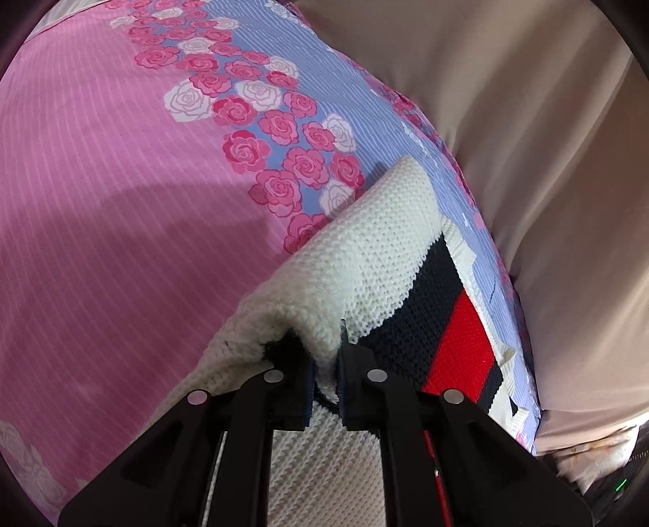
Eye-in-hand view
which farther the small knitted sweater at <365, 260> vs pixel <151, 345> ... the small knitted sweater at <365, 260>
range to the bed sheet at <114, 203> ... 8 cm
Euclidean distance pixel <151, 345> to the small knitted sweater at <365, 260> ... 12 cm
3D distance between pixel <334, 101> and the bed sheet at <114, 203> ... 20 cm
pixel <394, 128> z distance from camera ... 24 cm
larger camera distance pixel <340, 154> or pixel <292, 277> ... pixel <340, 154>
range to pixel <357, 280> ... 13 cm
